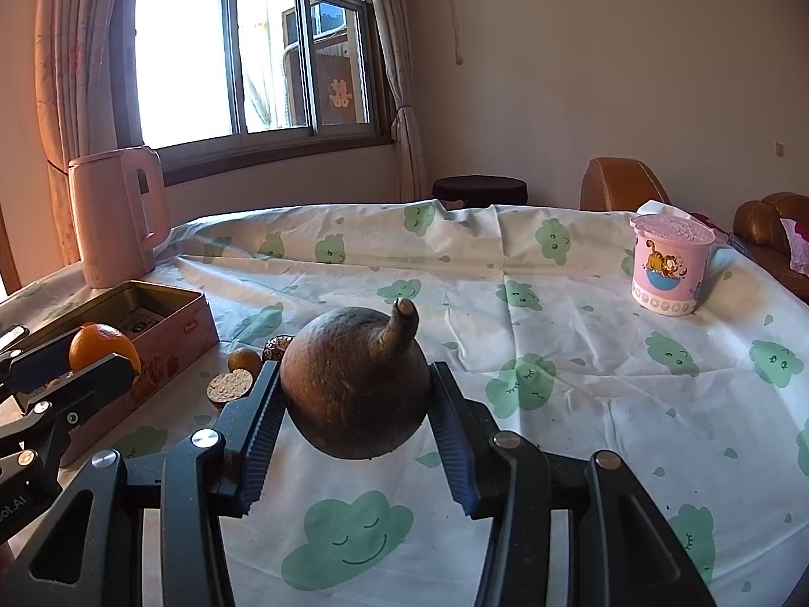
Which direction should the large brown stemmed fruit near (353, 373) be nudged, left or right, to bring it sideways toward the pink cartoon cup near (657, 258) in the picture?
right

Is the x-value of the pink cartoon cup near (657, 258) larger than that of the large brown stemmed fruit near (353, 373) in the image?
yes

Does the large brown stemmed fruit near (353, 373) fall short of being as close to the camera as the pink cartoon cup near (657, 258)?
no

Using a camera frame where z increases straight out from the lens, is the z value of the large brown stemmed fruit near (353, 373) smaller than that of the pink cartoon cup near (657, 258)?
yes

If this photo were turned upside down, which would then appear higher in it: the large brown stemmed fruit near (353, 373) or the pink cartoon cup near (657, 258)?
the large brown stemmed fruit

